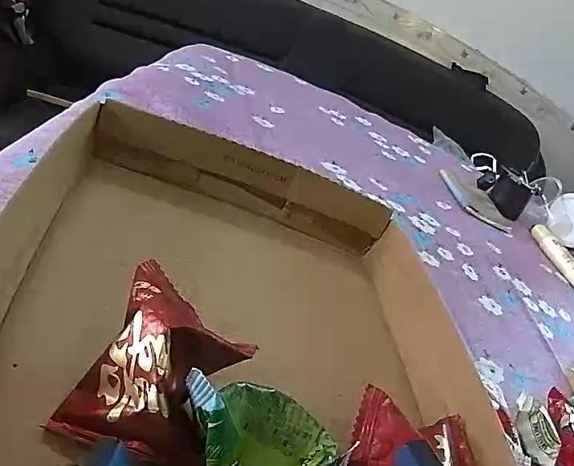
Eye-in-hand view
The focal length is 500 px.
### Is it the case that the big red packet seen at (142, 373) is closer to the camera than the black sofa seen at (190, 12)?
yes

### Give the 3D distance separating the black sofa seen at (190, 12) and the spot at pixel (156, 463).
approximately 155.6 centimeters

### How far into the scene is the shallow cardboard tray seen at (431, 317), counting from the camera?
approximately 25.6 centimeters

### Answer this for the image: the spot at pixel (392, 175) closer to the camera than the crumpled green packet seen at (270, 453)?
no

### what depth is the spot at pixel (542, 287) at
approximately 48.7 centimeters

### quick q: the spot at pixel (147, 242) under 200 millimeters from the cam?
no

